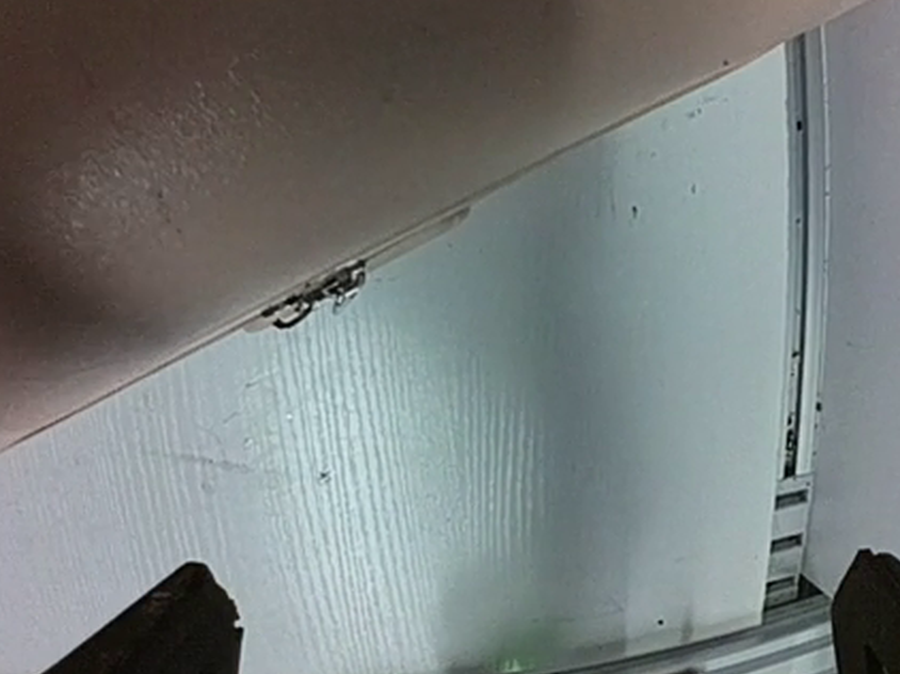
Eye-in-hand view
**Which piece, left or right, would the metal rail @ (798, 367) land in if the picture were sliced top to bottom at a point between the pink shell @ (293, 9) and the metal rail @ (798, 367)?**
right

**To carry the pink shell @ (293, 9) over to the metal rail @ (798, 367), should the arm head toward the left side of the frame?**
no

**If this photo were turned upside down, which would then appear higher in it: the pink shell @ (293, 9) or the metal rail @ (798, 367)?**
the metal rail

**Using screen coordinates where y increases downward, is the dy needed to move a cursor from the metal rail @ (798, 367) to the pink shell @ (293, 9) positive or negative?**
negative

